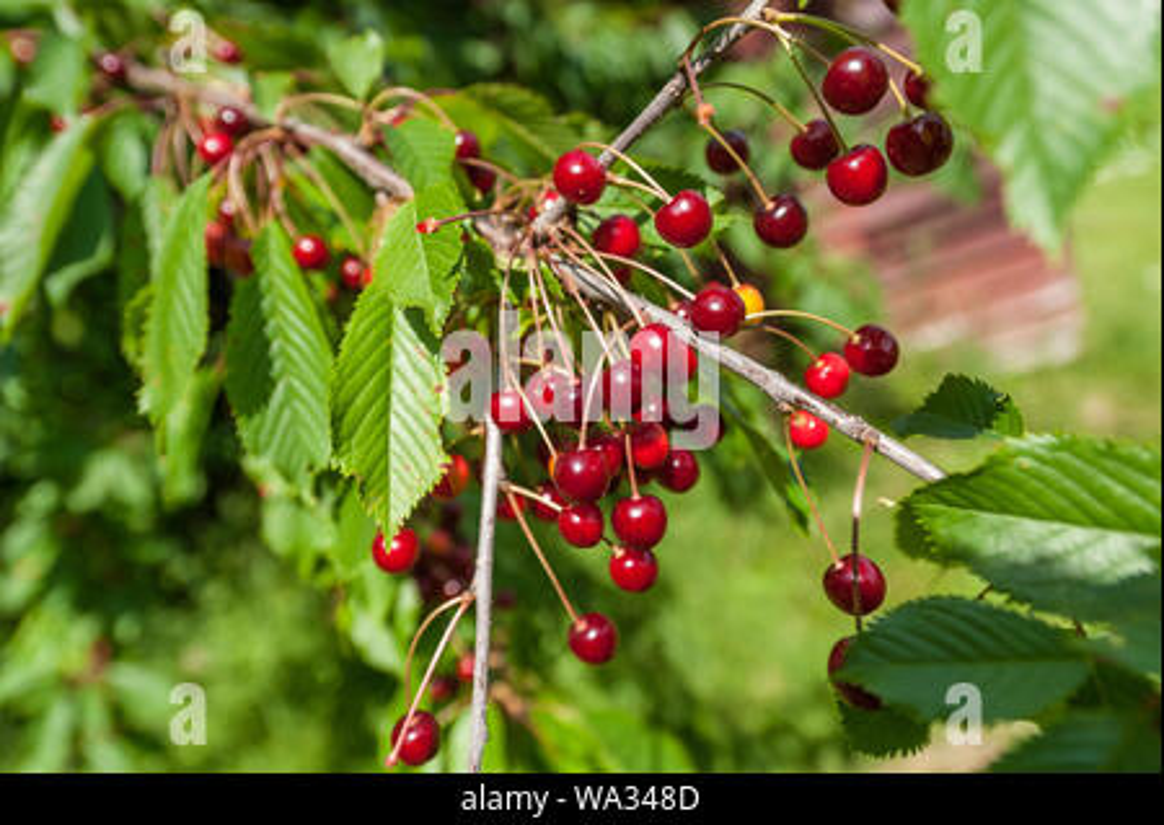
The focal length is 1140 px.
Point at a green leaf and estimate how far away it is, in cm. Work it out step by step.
Position in the image: (389, 399)
Endpoints: (391, 534), (402, 208)
Apparent size = √((402 − 391)² + (534 − 208)²) = 326 px
Physical size ≈ 8.4 cm
Depth = focal length × physical size / apparent size = 1140 × 8.4 / 326 = 29.4 cm
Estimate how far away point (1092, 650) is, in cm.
22.2
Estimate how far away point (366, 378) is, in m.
0.29
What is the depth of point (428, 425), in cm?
29.0
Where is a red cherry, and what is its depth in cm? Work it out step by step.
Position in the image: (844, 686)
Endpoints: (834, 645), (865, 709)
Apparent size = √((865 − 834)² + (709 − 645)²) = 71 px
Physical size ≈ 1.7 cm
Depth = focal length × physical size / apparent size = 1140 × 1.7 / 71 = 27.3 cm
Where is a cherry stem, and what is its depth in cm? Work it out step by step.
Position in the image: (808, 492)
Endpoints: (785, 420), (836, 562)
Apparent size = √((836 − 785)² + (562 − 420)²) = 151 px
Physical size ≈ 3.9 cm
Depth = focal length × physical size / apparent size = 1140 × 3.9 / 151 = 29.4 cm
